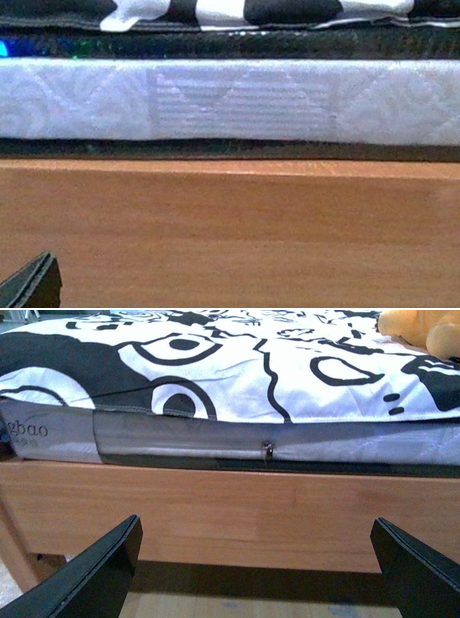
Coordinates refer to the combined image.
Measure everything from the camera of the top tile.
How far forward, along the gripper's axis, is the mattress at x=380, y=104 from the tips of the jaws?
Approximately 8.1 inches

To get my fingers lined up with the mattress at x=380, y=104, which way and how far do I move sideways?
Right 2.7 inches

